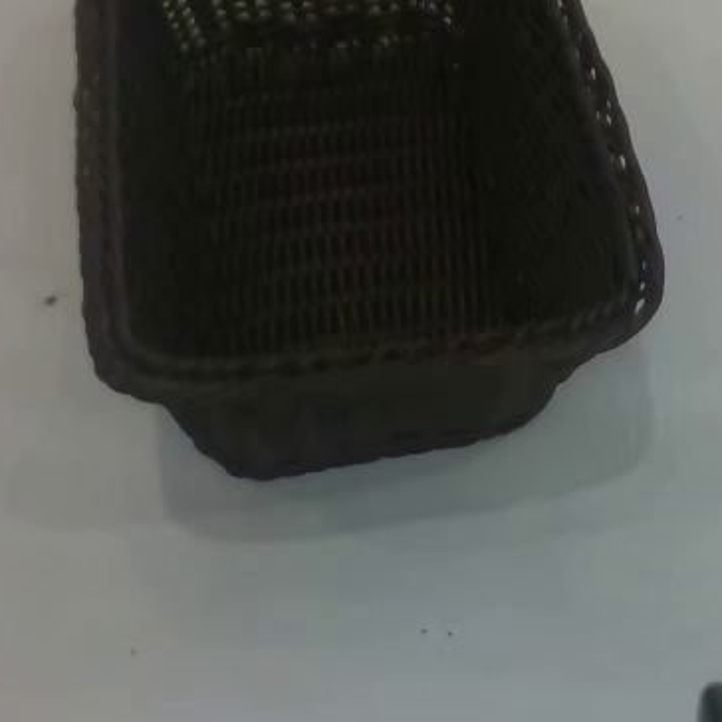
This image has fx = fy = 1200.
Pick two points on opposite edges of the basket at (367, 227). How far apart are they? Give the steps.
Actual size: about 19.1 cm
Edge pixels: (82, 232), (655, 232)
Apparent size = 655 - 82 = 573 px
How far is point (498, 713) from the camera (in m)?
0.431
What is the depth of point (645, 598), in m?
0.455
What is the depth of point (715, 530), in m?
0.471
